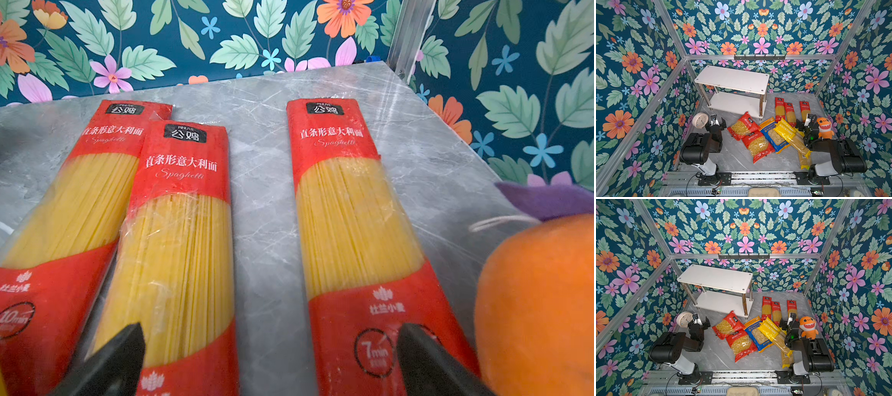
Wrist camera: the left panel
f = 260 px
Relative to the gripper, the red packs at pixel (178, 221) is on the left.
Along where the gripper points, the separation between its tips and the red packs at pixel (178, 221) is 10.0 cm.
